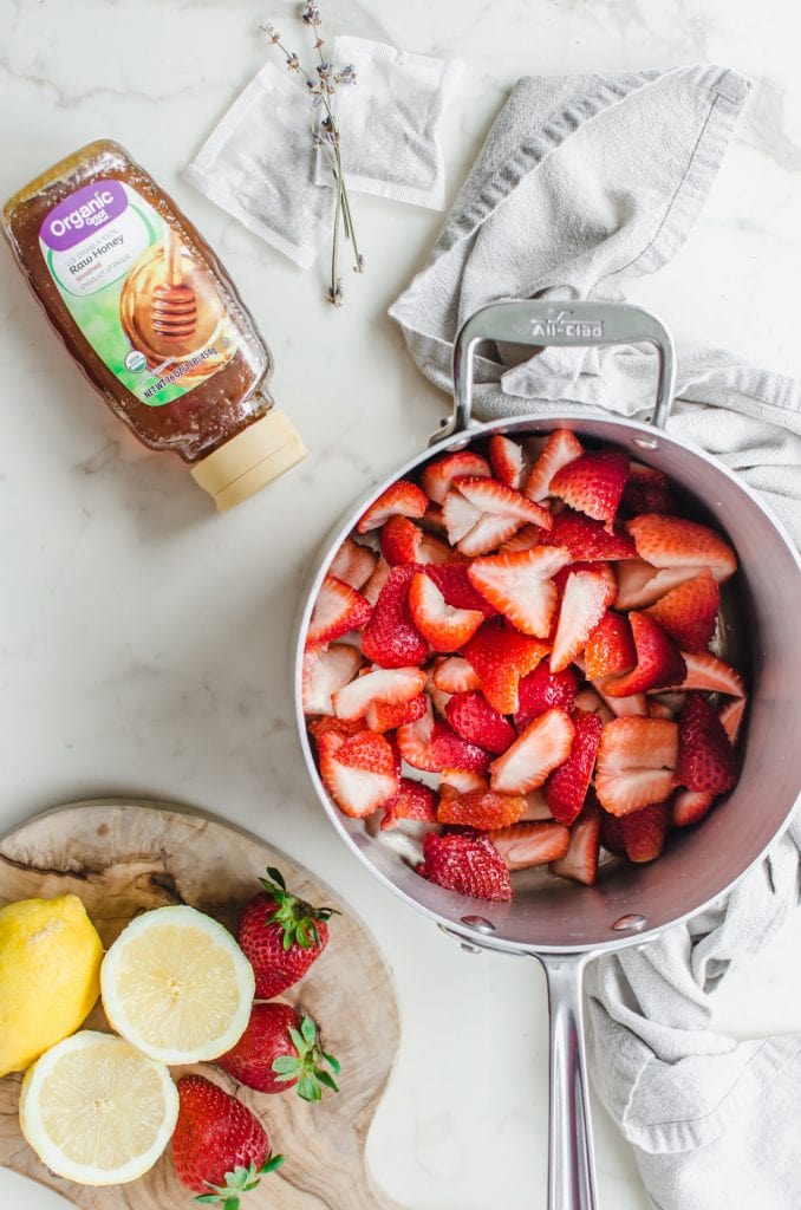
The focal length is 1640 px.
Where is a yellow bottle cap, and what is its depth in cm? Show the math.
Location: (249, 460)
Endpoints: (203, 490), (294, 430)
Apparent span = sqrt((294 - 203)^2 + (490 - 430)^2) = 109 px
True span: about 4.0 cm
Depth = focal length * true span / apparent span = 1640 * 4.0 / 109 = 60.2 cm
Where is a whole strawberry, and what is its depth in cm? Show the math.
Location: (281, 936)
Endpoints: (271, 999), (280, 872)
Apparent span = sqrt((280 - 271)^2 + (999 - 872)^2) = 127 px
True span: about 4.7 cm
Depth = focal length * true span / apparent span = 1640 * 4.7 / 127 = 60.7 cm
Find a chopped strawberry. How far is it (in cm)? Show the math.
Location: (574, 769)
Endpoints: (558, 820), (592, 714)
Apparent span = sqrt((592 - 558)^2 + (820 - 714)^2) = 111 px
True span: about 4.1 cm
Depth = focal length * true span / apparent span = 1640 * 4.1 / 111 = 60.6 cm
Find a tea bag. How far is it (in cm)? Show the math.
Location: (267, 167)
Endpoints: (248, 85), (301, 266)
Apparent span = sqrt((301 - 248)^2 + (266 - 85)^2) = 189 px
True span: about 7.3 cm
Depth = focal length * true span / apparent span = 1640 * 7.3 / 189 = 63.3 cm
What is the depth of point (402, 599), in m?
0.600
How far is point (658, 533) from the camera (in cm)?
59.7
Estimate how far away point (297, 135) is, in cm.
63.0
